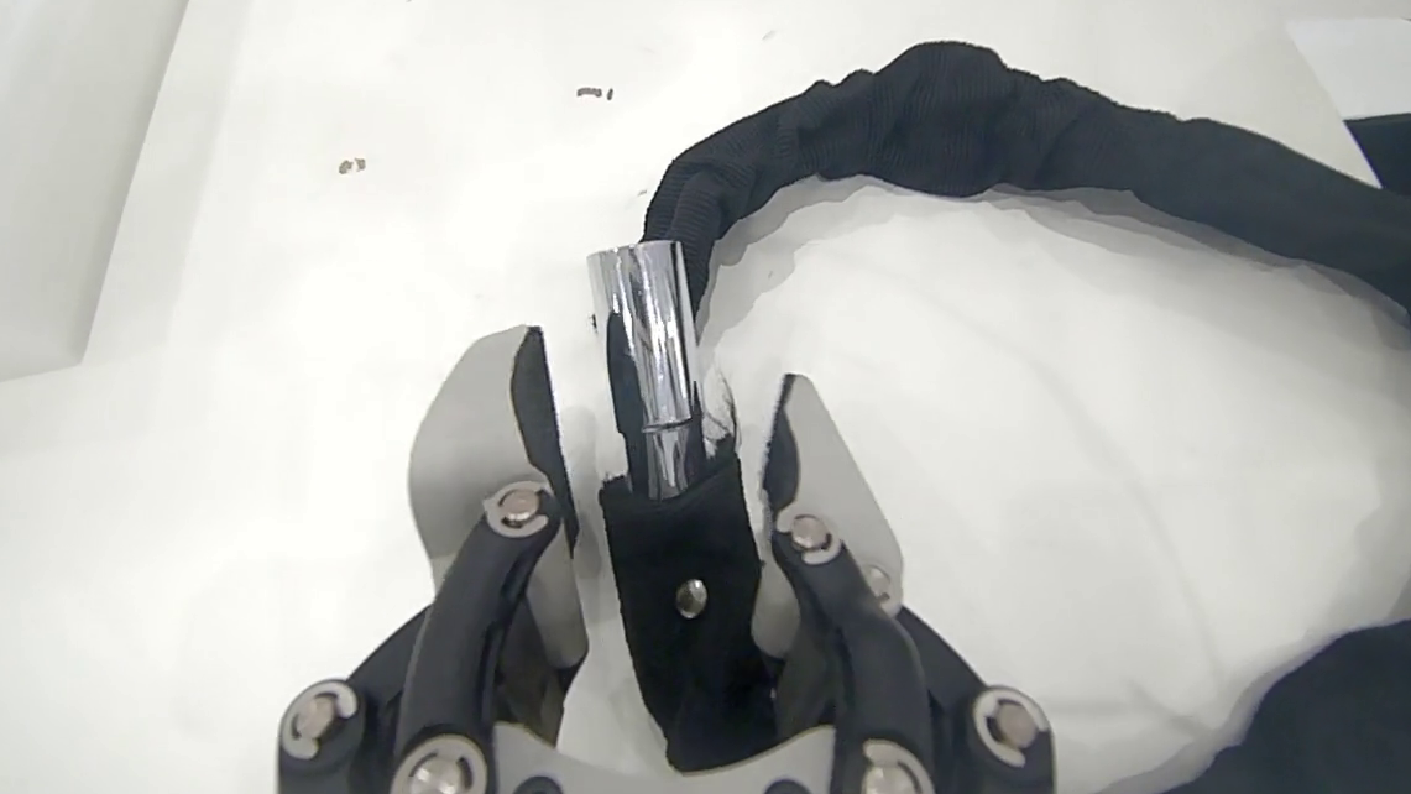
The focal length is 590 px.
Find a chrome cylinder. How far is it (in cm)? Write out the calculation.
Location: (638, 283)
Edge pixels: (631, 244), (673, 496)
Span in the image = √((673 − 631)² + (496 − 244)²) = 255 px
Real span ≈ 5.0 cm
Depth = focal length × real span / span in the image = 590 × 5.0 / 255 = 11.6 cm
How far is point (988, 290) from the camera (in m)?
0.141
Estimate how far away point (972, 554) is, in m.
0.122
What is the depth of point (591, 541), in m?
0.134
